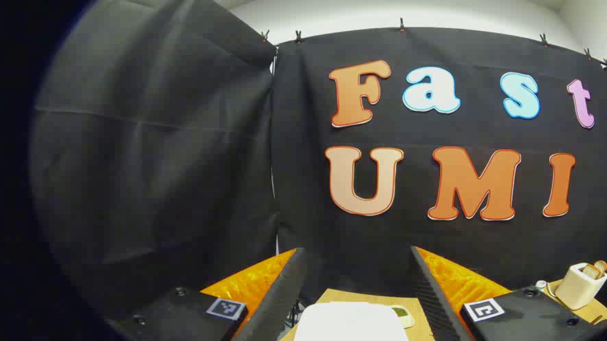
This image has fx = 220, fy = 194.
[request] Determine whether the spot at pixel (273, 71) is positioned at a distance of less than 760 mm from the camera. Answer yes or no.
[reply] no
[request] In this picture, how far from the camera is the small greenish dish at pixel (402, 313)?
[reply] That's 538 mm.
[request] Which is the more distant of the spot at pixel (430, 172) and the spot at pixel (317, 3)?
[reply] The spot at pixel (317, 3), it's more distant.
[request] Tell me the distance between the small greenish dish at pixel (402, 313) and the spot at pixel (425, 125).
[reply] roughly 791 mm
[request] closer to camera: the spot at pixel (373, 33) or the spot at pixel (199, 210)?
[reply] The closer one is the spot at pixel (199, 210).
[request] Are the camera and the spot at pixel (458, 94) less than 460 mm apart? Answer yes or no.
[reply] no
[request] Give me the depth of the spot at pixel (425, 125).
[reply] Looks like 708 mm.
